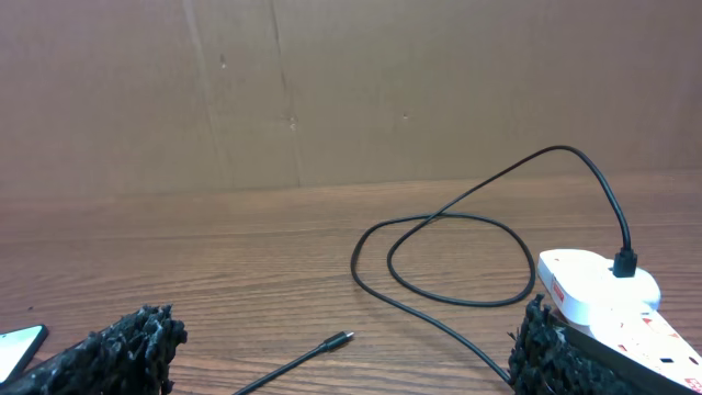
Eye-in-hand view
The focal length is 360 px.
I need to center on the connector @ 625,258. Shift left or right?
right
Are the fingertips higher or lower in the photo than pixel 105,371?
higher
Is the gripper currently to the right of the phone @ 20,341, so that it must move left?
yes
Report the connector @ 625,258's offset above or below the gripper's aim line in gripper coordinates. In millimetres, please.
down by 90 mm
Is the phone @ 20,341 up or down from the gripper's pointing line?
down
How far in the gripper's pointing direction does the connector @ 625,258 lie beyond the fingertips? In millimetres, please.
164 mm
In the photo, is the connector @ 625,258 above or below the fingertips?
above
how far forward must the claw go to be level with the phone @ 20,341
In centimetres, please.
18.6 cm
